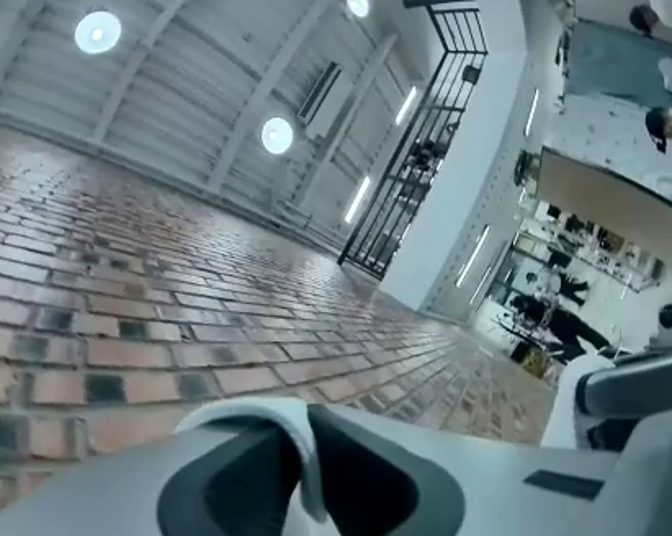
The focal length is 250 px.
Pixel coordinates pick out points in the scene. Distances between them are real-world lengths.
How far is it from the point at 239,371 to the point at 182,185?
3877mm

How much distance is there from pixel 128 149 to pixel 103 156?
0.49 meters

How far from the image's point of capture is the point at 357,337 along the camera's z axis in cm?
87.4

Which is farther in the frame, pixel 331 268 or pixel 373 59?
pixel 373 59

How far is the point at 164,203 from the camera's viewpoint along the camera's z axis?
1.41 metres

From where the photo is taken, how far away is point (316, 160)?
5069 millimetres

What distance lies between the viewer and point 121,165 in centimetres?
235.7

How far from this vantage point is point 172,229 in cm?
93.9

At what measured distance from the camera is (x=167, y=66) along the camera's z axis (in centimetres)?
252.6

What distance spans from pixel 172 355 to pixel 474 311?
816.0 centimetres

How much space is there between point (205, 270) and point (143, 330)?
0.42 metres

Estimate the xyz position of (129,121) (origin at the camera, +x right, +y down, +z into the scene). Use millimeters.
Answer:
(-2845, -2155, 2511)

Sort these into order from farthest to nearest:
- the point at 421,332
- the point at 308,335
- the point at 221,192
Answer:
the point at 221,192 > the point at 421,332 > the point at 308,335

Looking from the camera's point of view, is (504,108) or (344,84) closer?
(504,108)

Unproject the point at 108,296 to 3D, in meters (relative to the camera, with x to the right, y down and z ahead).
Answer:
(-0.401, 0.048, 0.329)

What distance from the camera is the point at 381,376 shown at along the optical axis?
25.75 inches

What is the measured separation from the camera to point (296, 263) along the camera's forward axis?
1.78 metres

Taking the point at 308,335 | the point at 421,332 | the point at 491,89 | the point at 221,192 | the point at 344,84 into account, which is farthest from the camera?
the point at 344,84

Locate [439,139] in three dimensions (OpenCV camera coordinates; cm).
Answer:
(171.2, -209.3, 372.5)

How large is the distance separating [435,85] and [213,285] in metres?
5.63

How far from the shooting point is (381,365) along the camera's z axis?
732 millimetres

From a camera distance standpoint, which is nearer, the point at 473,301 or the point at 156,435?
the point at 156,435

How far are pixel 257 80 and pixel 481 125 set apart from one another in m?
3.64
